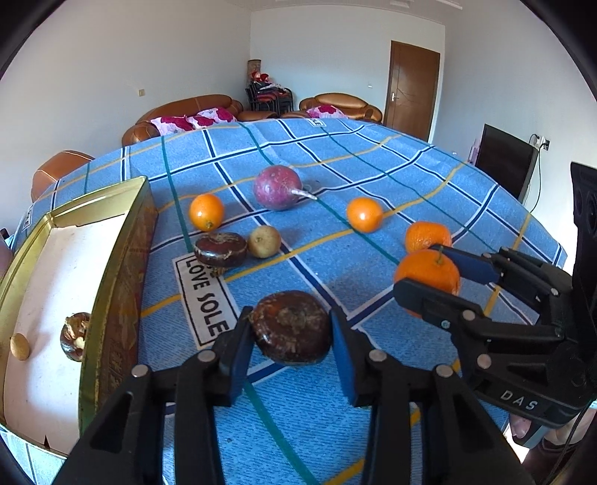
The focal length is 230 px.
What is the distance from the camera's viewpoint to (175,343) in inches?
5.03

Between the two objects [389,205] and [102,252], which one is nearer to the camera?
[102,252]

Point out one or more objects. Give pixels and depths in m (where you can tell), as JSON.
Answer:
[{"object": "small yellowish-green fruit", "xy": [263, 241], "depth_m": 0.178}, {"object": "counter", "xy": [335, 157], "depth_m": 0.364}, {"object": "large purple round fruit", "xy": [278, 187], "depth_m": 0.220}, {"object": "gold tin box", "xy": [111, 261], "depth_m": 0.115}, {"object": "dark brown water chestnut", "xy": [293, 327]}, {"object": "small tan fruit", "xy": [19, 346]}]

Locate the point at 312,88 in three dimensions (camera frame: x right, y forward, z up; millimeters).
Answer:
(355, 3242, 2937)

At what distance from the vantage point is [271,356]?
0.093 meters

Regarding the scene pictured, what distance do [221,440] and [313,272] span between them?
0.449 ft

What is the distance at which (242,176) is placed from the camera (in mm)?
303

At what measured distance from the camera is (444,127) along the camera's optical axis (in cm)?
262.6

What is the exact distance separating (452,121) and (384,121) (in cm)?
127.8

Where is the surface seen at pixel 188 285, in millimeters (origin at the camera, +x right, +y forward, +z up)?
(-81, 165, -24)

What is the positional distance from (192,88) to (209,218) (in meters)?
3.400

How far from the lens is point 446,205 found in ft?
0.901

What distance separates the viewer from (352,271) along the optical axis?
0.591ft

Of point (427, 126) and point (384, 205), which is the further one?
point (427, 126)

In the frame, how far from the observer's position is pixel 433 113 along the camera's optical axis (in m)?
2.856

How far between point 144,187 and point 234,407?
222mm

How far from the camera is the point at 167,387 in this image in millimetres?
61

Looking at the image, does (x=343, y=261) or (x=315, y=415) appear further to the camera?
(x=343, y=261)
